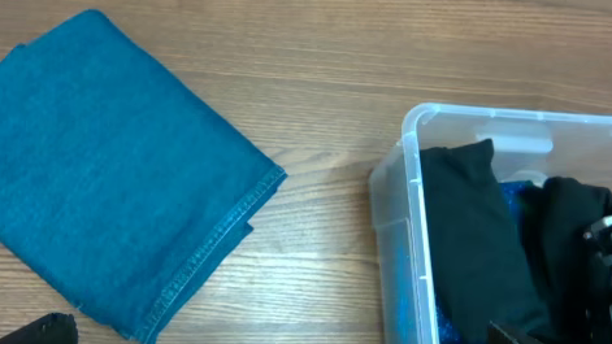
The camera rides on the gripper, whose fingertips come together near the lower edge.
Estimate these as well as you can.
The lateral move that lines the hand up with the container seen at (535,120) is 24 centimetres right.
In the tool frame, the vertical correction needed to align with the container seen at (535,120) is 4 centimetres down.
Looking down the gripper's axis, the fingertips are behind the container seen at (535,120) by 32 centimetres.
